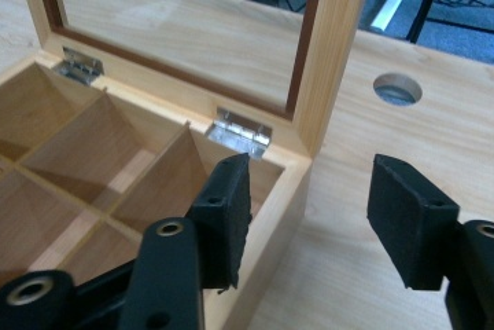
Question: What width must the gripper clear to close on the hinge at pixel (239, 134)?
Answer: 0.8 inches.

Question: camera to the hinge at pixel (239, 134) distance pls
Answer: 7.1 inches.

